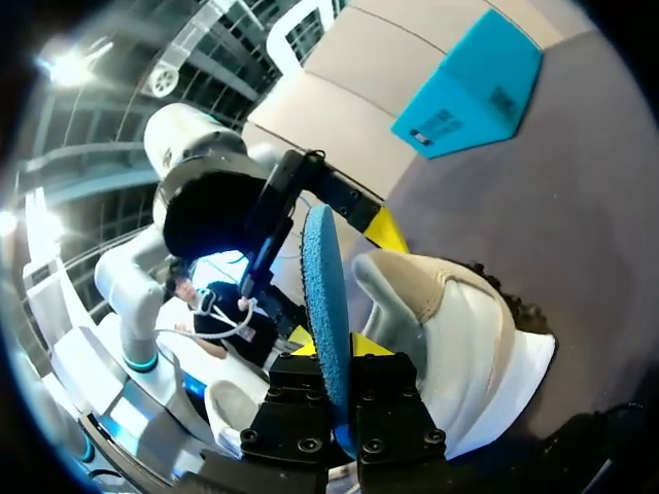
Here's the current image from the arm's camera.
### For this photo, is point x=483, y=113 or point x=362, y=354 closer to the camera?
point x=362, y=354

### which one is more distant point x=291, y=91 or point x=277, y=244
point x=291, y=91

### Determine the distance from point x=174, y=344 to point x=362, y=354. I need it in cm.
301.6

### Along the viewing direction, how far away is point x=414, y=392 in cm?
6.3

### Estimate how far from the lens point x=174, y=344 is. I need it in cm.
191.9

### What's the distance to point x=384, y=368 from the camera position in cm?
7.4

